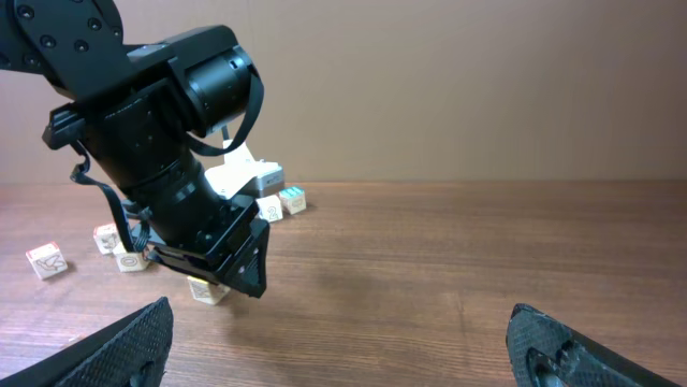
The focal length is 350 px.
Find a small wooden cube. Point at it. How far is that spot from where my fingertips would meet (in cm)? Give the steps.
Where the fingertips would meet: at (339, 320), depth ≈ 9.5 cm
Small wooden cube: at (132, 262), depth ≈ 42.4 cm
Forward = object depth - fingertip depth = 42.4 - 9.5 = 32.9 cm
Right of the fingertips ≈ -25.5 cm
Down from the fingertips ≈ 5.2 cm
Straight-line distance = sqrt(forward^2 + right^2 + down^2) = sqrt(32.9^2 + (-25.5)^2 + 5.2^2) = 41.9 cm
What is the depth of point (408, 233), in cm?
47.2
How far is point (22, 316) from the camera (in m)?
0.37
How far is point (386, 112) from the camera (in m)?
0.59
